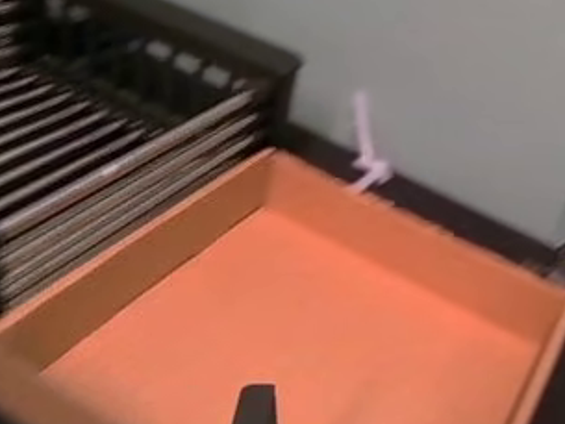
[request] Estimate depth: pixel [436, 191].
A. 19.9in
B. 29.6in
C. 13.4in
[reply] A
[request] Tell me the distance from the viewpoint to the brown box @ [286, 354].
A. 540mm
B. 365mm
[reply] B
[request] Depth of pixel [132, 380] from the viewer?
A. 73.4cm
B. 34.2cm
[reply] B
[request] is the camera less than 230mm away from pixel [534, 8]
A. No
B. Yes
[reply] A
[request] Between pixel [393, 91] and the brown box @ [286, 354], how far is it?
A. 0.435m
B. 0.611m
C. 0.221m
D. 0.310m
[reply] C
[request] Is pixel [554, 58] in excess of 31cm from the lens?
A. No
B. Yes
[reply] B
